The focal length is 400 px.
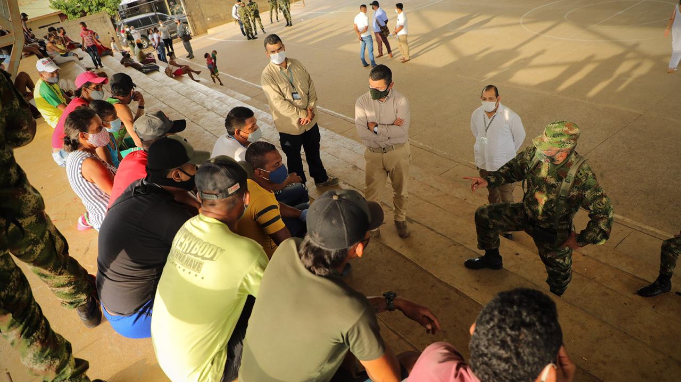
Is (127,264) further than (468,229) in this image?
No

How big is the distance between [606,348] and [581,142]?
16.8 ft

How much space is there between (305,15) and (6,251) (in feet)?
79.0

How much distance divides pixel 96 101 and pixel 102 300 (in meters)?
3.14

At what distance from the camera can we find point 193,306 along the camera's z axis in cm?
211

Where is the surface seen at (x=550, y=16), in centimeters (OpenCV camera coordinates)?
(751, -622, 1439)

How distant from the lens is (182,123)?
185 inches

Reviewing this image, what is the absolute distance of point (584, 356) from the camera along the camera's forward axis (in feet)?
9.73

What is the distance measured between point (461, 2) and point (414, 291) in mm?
18821

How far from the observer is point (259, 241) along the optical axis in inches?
117

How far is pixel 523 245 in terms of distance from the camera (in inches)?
196

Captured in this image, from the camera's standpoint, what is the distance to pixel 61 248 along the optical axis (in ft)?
9.68

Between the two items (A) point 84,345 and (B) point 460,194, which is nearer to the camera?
(A) point 84,345

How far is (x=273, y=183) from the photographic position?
366 cm

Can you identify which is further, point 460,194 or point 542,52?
point 542,52

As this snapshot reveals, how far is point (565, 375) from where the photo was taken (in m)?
1.71

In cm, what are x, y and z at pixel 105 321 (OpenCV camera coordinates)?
(-194, 107, 333)

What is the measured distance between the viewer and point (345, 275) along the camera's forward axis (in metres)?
3.30

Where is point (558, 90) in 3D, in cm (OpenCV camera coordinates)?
(496, -228, 915)

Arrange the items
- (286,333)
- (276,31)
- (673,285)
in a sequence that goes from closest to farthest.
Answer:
(286,333)
(673,285)
(276,31)

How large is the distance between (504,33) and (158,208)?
546 inches

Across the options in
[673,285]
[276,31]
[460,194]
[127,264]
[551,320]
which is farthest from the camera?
[276,31]

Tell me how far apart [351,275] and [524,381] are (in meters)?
2.19
